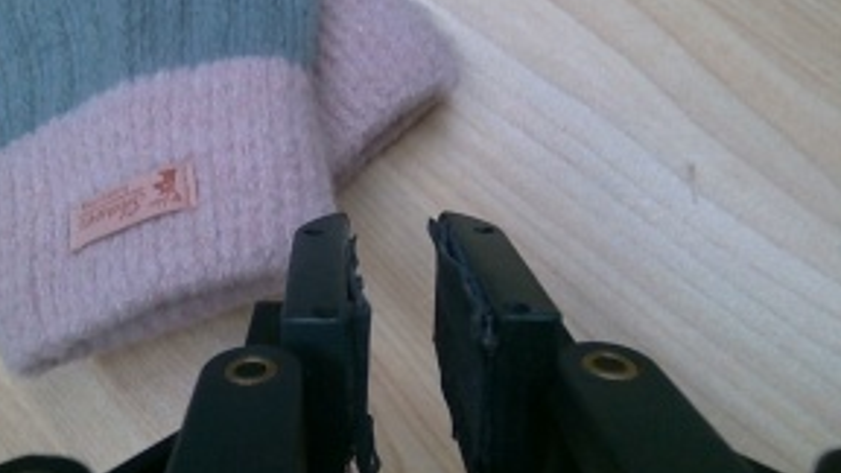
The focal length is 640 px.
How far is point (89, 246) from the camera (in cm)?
14.3
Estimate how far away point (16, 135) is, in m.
0.16
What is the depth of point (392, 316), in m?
0.15
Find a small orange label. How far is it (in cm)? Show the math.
Position in the image: (132, 205)
Opposite edges: (71, 228), (193, 179)
Apparent span = sqrt((193 - 71)^2 + (228 - 179)^2) = 131 px
True span: about 3.0 cm
Depth = focal length * true span / apparent span = 640 * 3.0 / 131 = 14.7 cm
